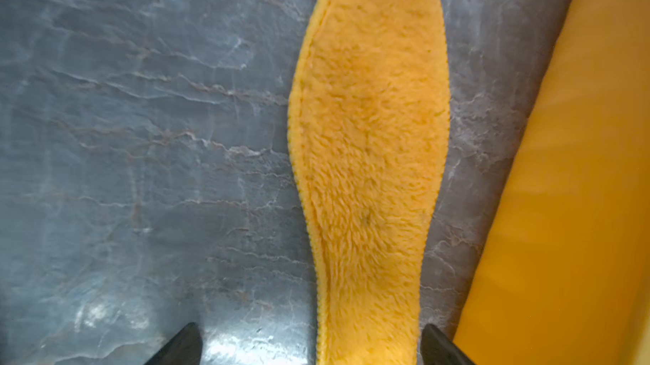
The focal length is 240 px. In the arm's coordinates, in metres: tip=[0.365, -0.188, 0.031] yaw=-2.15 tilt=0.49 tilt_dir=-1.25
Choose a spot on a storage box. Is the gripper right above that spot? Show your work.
Storage box: at (558, 213)
Spot straight below the gripper: (304, 317)
Offset right in the image ≈ 0.102 m
Offset up in the image ≈ 0.044 m
Image right, in the arm's axes = (cos(yaw), sin(yaw)) = (cos(-2.15), sin(-2.15)) = (-0.547, -0.837)
Image up, in the arm's axes = (-sin(yaw), cos(yaw)) = (0.837, -0.547)
Move = offset right * image right + offset up * image up = 0.102 * (-0.547, -0.837) + 0.044 * (0.837, -0.547) = (-0.019, -0.109) m
New position = tip + move = (0.365, -0.188) + (-0.019, -0.109) = (0.346, -0.297) m
Distance to move = sqrt((-0.019)^2 + (-0.109)^2) = 0.111 m
Lined up (within 0.02 m)? 0.111 >= 0.02, so no
